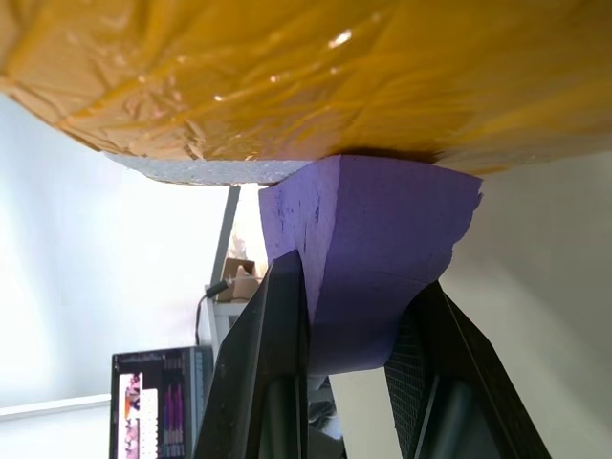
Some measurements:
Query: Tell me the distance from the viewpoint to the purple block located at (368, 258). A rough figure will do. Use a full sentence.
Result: The purple block located at (368, 258) is at a depth of 62 mm.
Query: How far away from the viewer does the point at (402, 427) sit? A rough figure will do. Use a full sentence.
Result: The estimated depth of the point at (402, 427) from the camera is 72 mm.
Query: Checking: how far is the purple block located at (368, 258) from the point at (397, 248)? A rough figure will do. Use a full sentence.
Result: A string stretched from the purple block located at (368, 258) to the point at (397, 248) would measure 5 mm.
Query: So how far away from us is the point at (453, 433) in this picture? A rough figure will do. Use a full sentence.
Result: The point at (453, 433) is at a depth of 63 mm.
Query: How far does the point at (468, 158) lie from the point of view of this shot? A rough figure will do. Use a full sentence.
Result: The distance between the lens and the point at (468, 158) is 64 mm.
